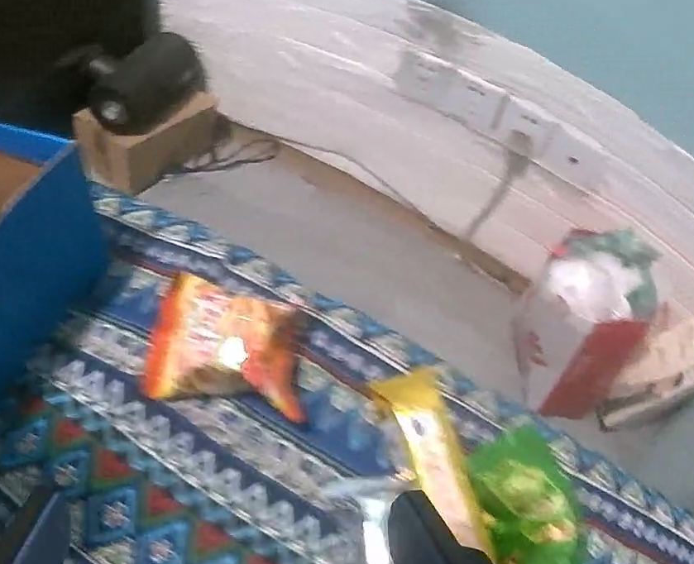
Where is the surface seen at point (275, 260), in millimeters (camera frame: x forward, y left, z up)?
(873, 121, 38)

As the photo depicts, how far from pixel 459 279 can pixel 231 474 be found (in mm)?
707

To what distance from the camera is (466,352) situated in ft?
2.745

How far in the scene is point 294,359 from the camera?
328 millimetres

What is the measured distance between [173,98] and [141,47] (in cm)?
12.7

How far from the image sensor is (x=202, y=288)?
30.1cm

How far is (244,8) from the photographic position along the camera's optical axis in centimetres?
82.2

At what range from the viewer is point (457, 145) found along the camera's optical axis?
81.9cm

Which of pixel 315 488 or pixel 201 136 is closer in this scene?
pixel 315 488

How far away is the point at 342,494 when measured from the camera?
0.288 m

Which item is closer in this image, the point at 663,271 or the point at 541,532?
the point at 541,532

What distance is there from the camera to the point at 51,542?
0.079m

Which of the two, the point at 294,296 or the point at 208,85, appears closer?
the point at 294,296

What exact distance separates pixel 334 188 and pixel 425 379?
2.367ft

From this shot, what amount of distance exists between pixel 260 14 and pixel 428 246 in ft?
1.695

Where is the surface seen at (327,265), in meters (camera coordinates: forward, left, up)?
(0.886, 0.032, 0.029)

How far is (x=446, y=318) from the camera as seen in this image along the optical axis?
86.8 centimetres

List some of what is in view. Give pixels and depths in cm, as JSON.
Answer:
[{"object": "patterned tabletop", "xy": [166, 527], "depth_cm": 25.3}, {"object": "loose snacks", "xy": [220, 346], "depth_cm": 27.8}]
